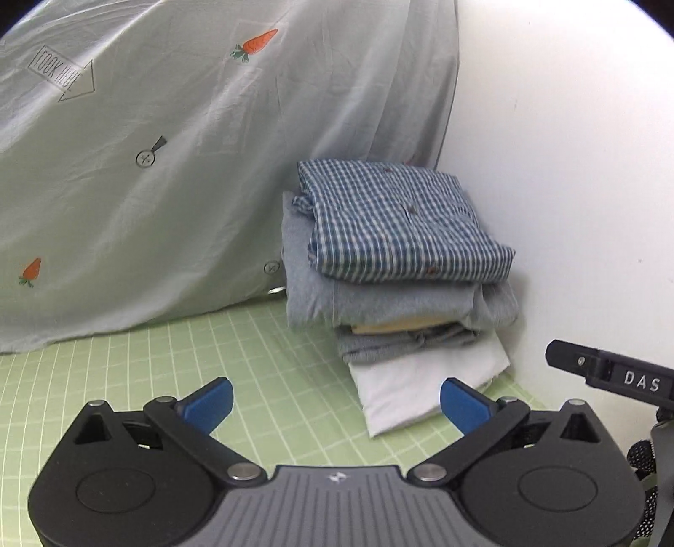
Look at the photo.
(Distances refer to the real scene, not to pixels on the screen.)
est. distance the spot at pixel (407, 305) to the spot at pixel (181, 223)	12.5 inches
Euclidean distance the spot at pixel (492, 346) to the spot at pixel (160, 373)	18.7 inches
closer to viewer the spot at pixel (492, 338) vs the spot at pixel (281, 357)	the spot at pixel (492, 338)
